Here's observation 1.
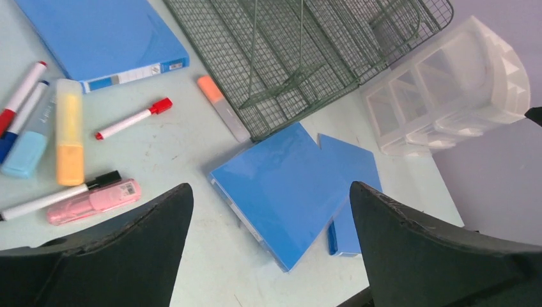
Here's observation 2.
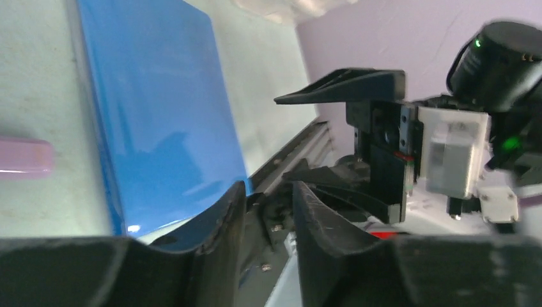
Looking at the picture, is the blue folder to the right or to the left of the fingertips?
Left.
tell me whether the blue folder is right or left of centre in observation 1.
Left.
